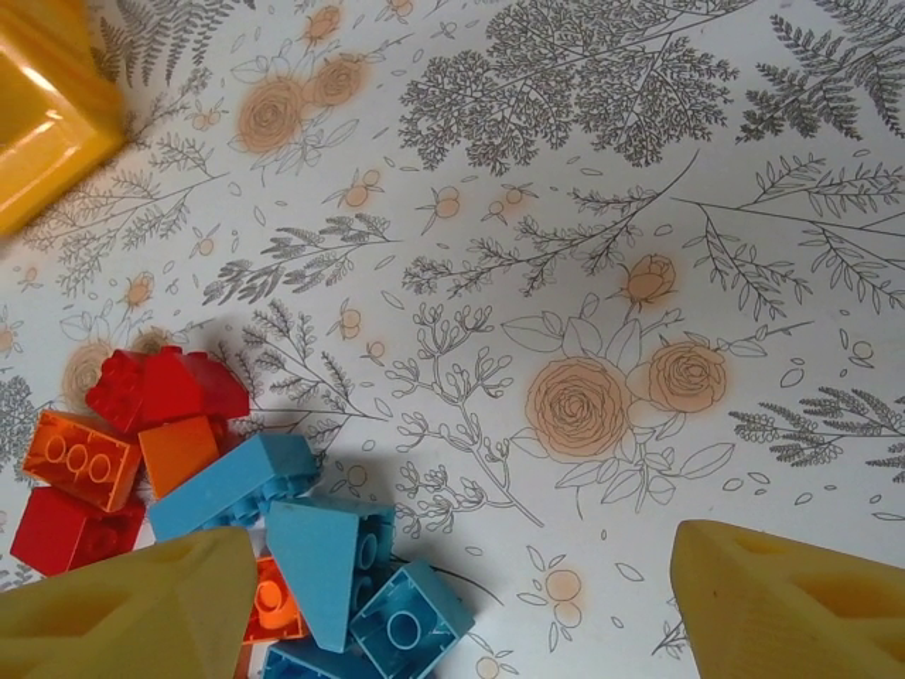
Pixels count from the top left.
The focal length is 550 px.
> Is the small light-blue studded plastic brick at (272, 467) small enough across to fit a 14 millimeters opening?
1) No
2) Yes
1
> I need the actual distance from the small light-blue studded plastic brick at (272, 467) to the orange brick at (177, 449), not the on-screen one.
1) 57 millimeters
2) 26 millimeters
1
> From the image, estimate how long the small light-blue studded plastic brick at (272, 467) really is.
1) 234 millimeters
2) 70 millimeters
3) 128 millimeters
2
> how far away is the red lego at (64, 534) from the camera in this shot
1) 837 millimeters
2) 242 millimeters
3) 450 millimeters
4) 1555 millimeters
2
